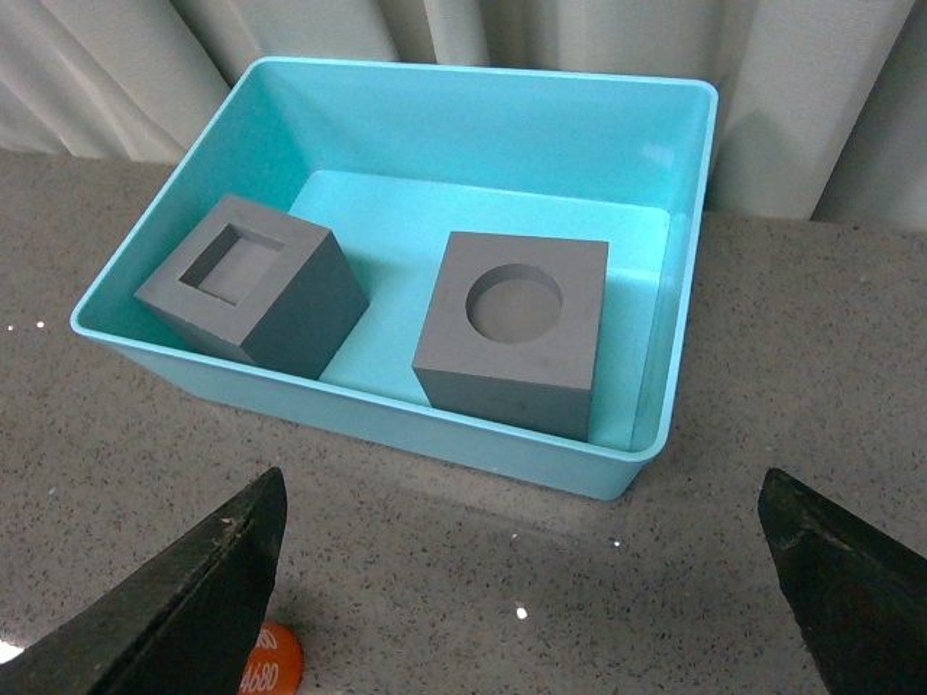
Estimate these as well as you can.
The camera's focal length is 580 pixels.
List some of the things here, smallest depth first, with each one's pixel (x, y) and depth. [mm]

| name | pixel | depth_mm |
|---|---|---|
| gray block | [510, 333] | 300 |
| gray block | [252, 284] | 354 |
| light blue bin | [394, 158] | 456 |

